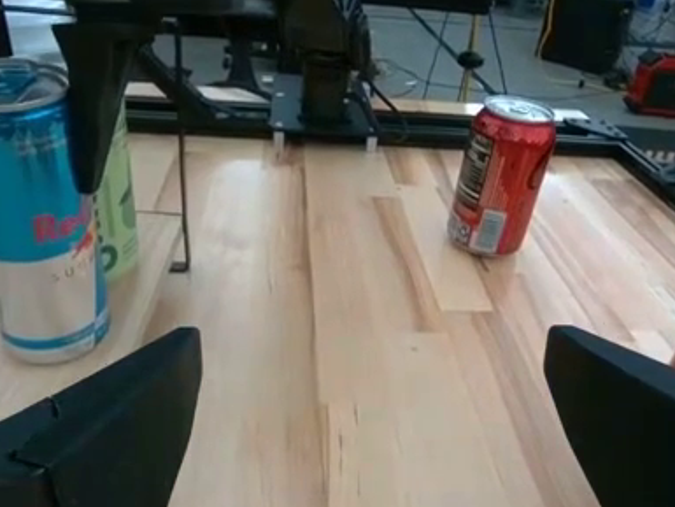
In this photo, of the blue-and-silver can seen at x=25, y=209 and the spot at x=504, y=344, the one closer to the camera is the blue-and-silver can seen at x=25, y=209.
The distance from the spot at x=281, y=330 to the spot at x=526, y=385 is 16.1 centimetres.
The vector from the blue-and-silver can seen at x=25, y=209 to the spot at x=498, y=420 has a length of 27.1 centimetres.
